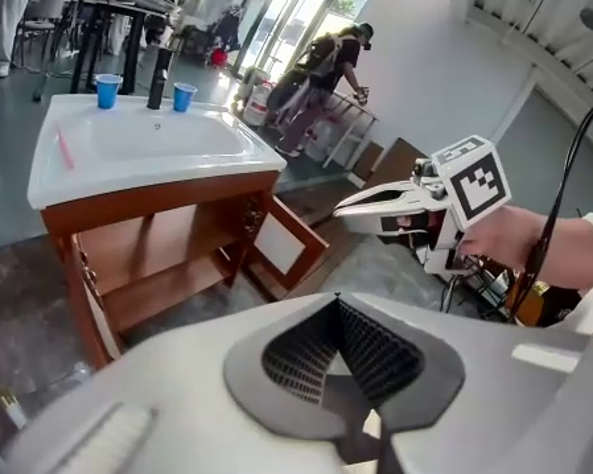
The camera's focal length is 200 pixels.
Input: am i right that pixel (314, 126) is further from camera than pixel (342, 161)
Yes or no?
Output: No.
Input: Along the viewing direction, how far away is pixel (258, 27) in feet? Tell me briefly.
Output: The depth is 9.1 feet.
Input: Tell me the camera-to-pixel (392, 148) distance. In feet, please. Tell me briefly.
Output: The camera is 6.6 feet from pixel (392, 148).
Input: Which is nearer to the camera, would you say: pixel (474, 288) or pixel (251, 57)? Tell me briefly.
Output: I'd say pixel (474, 288).
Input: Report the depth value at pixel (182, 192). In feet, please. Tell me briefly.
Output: It's about 1.3 feet away.
